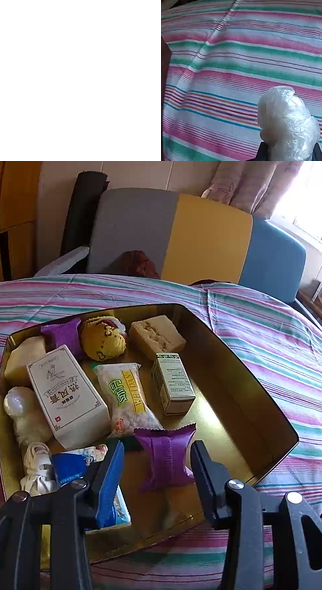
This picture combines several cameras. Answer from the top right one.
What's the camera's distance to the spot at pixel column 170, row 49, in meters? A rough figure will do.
0.34m
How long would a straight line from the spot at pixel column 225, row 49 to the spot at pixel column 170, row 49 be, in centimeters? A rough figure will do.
14cm
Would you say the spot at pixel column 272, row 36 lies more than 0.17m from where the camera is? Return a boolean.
True
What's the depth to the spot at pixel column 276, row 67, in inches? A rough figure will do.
9in
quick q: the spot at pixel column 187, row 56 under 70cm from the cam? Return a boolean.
True
